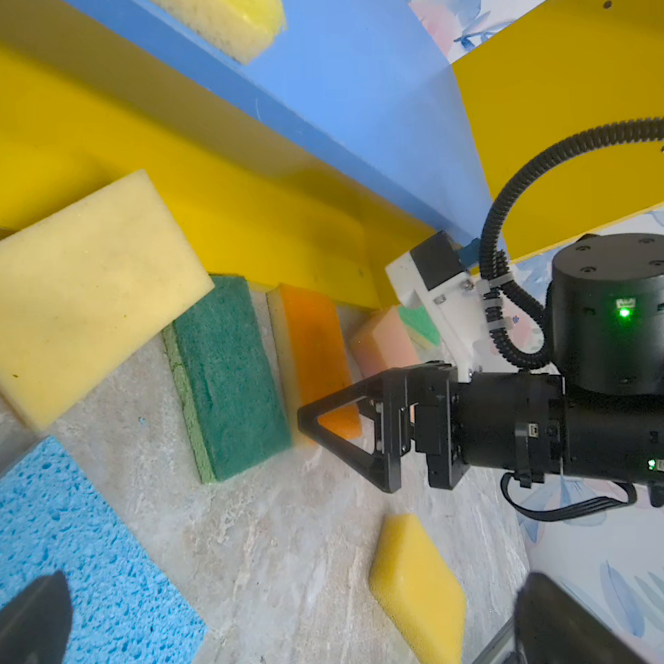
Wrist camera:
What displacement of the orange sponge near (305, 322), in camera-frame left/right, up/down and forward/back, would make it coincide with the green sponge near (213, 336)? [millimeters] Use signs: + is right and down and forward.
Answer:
-59, +10, -82
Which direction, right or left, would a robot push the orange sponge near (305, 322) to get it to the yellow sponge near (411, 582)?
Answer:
right
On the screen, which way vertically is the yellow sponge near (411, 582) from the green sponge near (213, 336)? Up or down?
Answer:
down
